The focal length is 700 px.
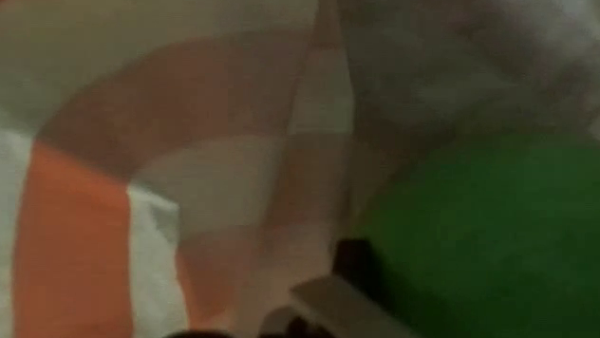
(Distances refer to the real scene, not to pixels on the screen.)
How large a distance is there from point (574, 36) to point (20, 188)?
140 millimetres

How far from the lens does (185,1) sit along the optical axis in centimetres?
15.8

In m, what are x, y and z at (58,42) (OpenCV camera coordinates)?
(-0.052, -0.027, 0.161)

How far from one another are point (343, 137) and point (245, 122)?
0.03 metres

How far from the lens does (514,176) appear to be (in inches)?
5.44

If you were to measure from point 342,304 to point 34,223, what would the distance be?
9.1cm

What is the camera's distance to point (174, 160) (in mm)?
177

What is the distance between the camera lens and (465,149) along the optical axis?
0.486ft

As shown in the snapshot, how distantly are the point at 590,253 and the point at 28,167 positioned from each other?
12.7cm

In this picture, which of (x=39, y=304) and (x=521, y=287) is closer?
(x=521, y=287)

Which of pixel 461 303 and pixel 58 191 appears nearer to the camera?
pixel 461 303

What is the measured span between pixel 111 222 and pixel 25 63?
0.04 metres

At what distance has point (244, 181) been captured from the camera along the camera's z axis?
0.585ft

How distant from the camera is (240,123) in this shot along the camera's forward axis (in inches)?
6.81

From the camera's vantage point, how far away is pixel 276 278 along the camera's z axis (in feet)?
0.62

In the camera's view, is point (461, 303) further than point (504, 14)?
No

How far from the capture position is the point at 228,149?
0.575ft

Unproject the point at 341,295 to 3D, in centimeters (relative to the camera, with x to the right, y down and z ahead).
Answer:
(0.7, 2.3, 12.4)

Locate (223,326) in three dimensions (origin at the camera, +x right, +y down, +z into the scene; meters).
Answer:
(-0.020, 0.043, 0.193)

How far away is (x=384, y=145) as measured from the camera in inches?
7.31

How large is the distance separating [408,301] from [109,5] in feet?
0.29
